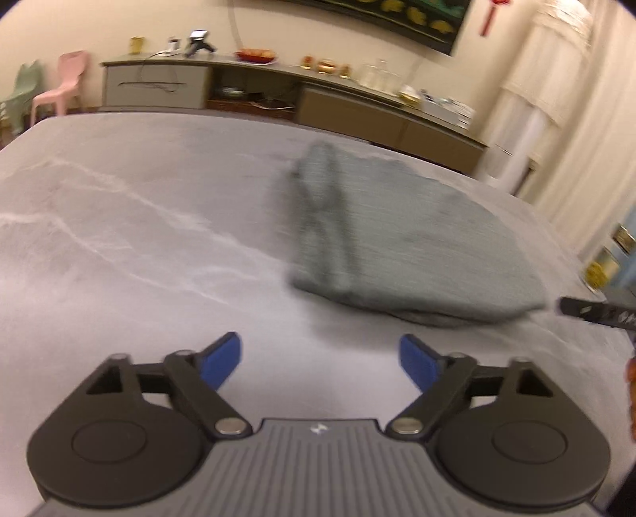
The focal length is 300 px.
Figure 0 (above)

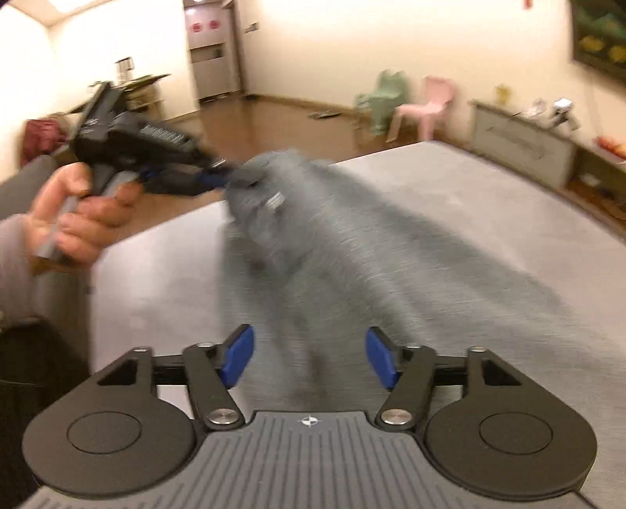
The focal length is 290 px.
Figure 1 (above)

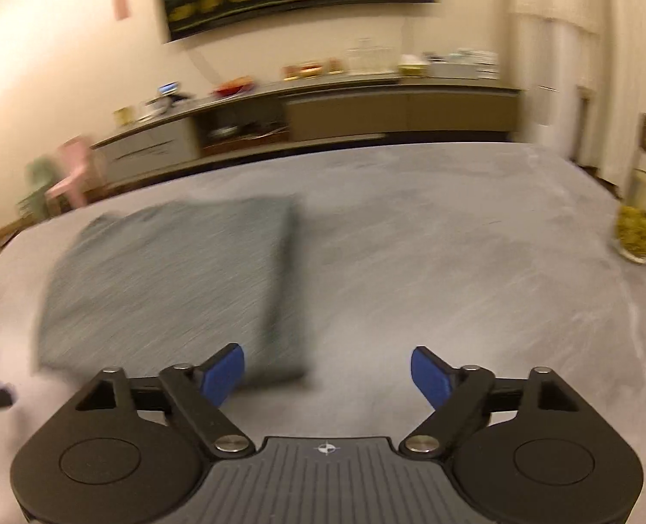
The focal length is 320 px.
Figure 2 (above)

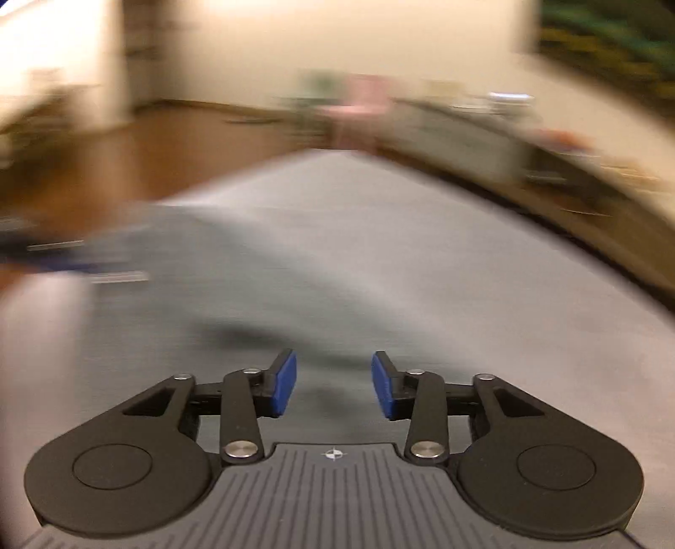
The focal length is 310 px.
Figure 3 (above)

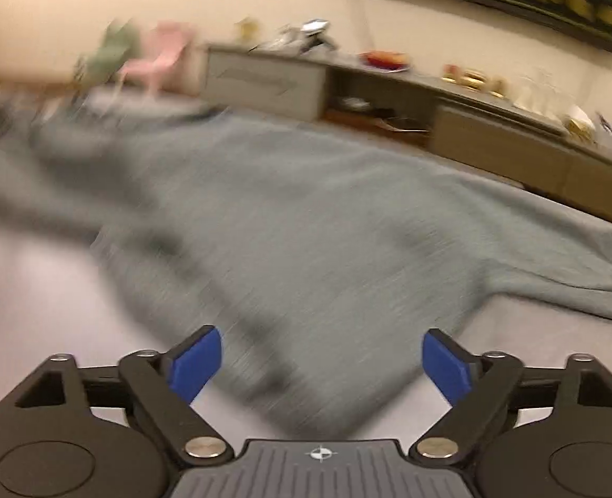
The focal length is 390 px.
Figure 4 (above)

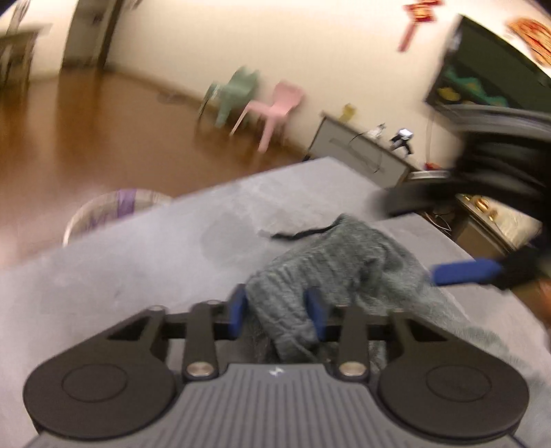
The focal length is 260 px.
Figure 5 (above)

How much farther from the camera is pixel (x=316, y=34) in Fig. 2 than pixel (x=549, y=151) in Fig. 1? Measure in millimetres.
395 mm.
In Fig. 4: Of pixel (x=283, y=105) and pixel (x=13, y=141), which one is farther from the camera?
Pixel (x=283, y=105).
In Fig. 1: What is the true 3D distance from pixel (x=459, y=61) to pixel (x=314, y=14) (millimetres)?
1683 mm.
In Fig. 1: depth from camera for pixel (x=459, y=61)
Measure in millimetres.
1439 mm.
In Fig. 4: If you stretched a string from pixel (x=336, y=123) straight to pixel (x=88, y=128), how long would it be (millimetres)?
1236 mm.
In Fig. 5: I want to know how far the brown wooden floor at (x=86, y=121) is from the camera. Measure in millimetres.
1313 mm.
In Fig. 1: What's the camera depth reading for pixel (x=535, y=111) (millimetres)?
1155 mm.
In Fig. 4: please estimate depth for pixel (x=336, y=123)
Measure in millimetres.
1573 mm.
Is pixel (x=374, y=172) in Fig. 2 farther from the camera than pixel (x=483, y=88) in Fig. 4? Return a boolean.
False
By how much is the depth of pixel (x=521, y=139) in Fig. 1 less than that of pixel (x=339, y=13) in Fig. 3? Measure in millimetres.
525 mm.
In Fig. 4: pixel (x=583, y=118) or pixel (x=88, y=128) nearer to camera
Pixel (x=88, y=128).
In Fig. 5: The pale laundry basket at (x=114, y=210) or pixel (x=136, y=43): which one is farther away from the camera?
Pixel (x=136, y=43).
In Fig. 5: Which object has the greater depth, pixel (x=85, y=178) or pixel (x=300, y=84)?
Pixel (x=300, y=84).
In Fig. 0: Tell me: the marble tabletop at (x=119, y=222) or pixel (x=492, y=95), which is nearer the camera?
The marble tabletop at (x=119, y=222).
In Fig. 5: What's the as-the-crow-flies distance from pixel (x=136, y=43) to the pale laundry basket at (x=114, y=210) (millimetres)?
3646 mm.
